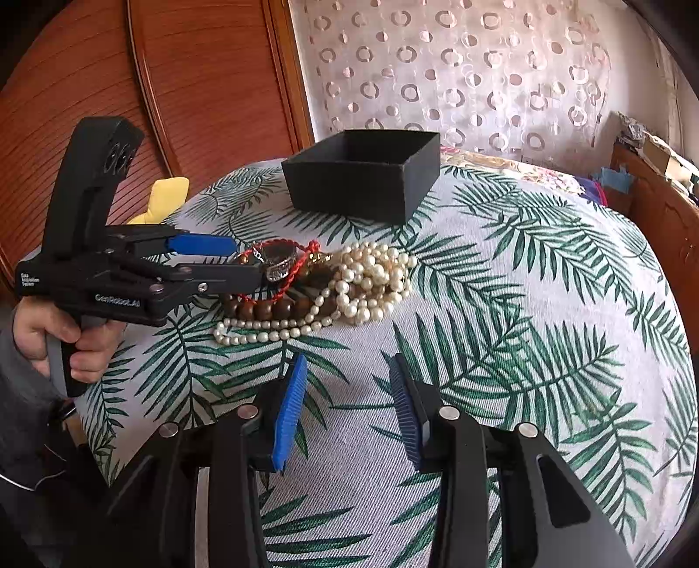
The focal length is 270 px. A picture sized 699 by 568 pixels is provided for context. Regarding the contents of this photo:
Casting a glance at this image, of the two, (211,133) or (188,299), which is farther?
(211,133)

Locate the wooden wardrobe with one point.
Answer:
(174, 88)

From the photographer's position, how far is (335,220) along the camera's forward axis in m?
0.250

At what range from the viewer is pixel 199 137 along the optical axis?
781mm

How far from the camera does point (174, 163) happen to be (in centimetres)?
72.5

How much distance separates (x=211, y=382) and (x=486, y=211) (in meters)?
0.271

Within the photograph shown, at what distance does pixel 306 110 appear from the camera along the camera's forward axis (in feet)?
6.234

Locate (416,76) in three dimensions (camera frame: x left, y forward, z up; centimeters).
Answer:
(-49.5, 141.5, 157.3)

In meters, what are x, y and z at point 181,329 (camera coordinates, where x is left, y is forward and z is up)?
(0.130, 0.181, -0.027)

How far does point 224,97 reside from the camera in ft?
2.593

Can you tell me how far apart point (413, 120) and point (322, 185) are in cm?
197.7

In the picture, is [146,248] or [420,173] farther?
[420,173]

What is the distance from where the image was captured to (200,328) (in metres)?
0.178

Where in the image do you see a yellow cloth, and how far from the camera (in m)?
[163,196], 0.531 m

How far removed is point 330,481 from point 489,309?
5.22 inches

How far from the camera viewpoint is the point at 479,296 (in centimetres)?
16.0

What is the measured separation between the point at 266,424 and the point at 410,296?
0.406ft

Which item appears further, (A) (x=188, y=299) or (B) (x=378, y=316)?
(B) (x=378, y=316)

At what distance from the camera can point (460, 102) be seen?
1428 millimetres
